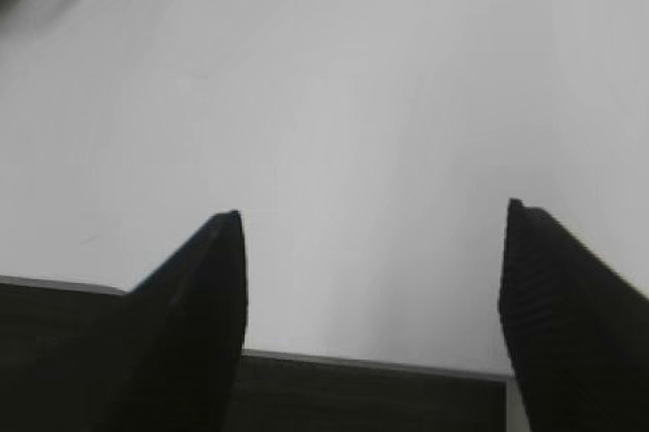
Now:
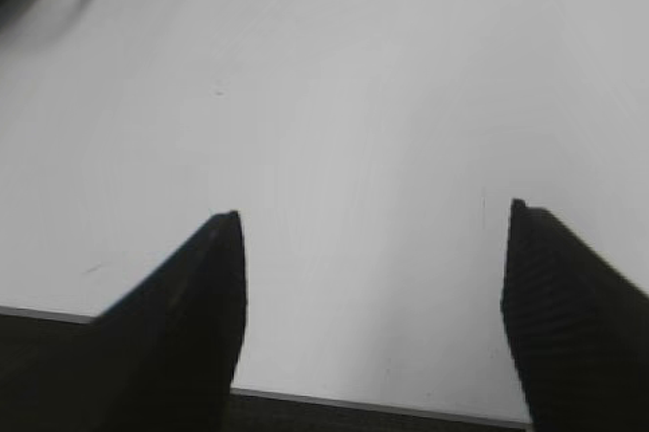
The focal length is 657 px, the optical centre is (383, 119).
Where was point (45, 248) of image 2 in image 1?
[47, 227]
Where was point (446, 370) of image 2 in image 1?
[433, 332]
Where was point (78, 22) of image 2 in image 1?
[71, 11]
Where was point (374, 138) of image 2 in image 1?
[361, 120]
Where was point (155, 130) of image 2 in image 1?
[151, 114]
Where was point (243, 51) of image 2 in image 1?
[234, 39]
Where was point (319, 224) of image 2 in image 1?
[311, 201]
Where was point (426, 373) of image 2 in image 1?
[415, 335]
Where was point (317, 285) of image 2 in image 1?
[311, 257]
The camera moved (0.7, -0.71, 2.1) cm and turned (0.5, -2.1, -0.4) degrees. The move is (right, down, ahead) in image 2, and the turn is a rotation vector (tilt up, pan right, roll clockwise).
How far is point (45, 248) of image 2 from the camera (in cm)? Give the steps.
In image 1: (47, 227)
Lens distortion: small
With the camera's turn undone = (47, 227) rotated by (-0.5, 2.1, 0.4) degrees = (76, 229)
Disparity in x = 76 - 45 = 31 px
Pixels from centre = 76 - 383 = -307 px
Depth = (focal length * move right - pixels from centre * move ahead) / disparity = (657 * 0.7 - (-307) * 2.1) / 31 = (459.9 - (-644.7)) / 31 = 1104.6 / 31 = 35.6 cm
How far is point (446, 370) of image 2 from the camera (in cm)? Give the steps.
In image 1: (433, 332)
Lens distortion: small
With the camera's turn undone = (433, 332) rotated by (-0.5, 2.1, 0.4) degrees = (456, 340)
Disparity in y = 340 - 370 = -30 px
Pixels from centre = 340 - 119 = 221 px
Depth = (focal length * move down - pixels from centre * move ahead) / disparity = (657 * (-0.71) - 221 * 2.1) / (-30) = (-466.47 - 464.1) / (-30) = -930.57 / (-30) = 31.0 cm
